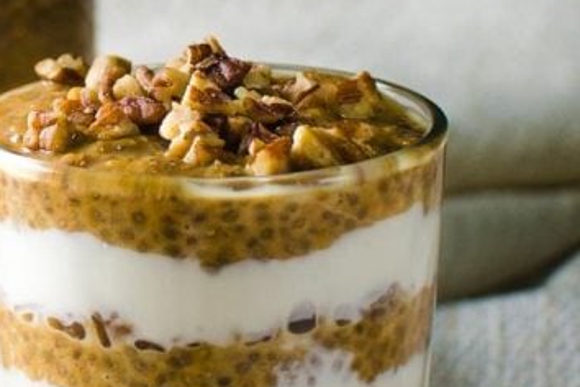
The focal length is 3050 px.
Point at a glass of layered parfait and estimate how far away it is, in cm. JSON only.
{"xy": [215, 336], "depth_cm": 50.7}
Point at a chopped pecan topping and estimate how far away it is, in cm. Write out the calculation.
Pixel: (215, 110)
Edges: (36, 107), (416, 132)
Size in the image = √((416 − 36)² + (132 − 107)²) = 381 px
Actual size ≈ 6.6 cm
Depth = focal length × actual size / size in the image = 3050 × 6.6 / 381 = 52.8 cm
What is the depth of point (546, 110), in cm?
72.3
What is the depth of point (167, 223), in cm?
50.3
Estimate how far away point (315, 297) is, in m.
0.508
